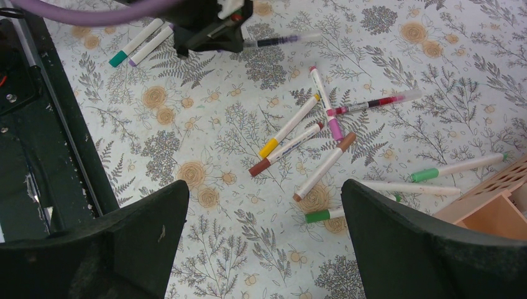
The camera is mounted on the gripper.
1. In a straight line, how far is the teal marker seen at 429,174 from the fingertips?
Around 11.5 inches
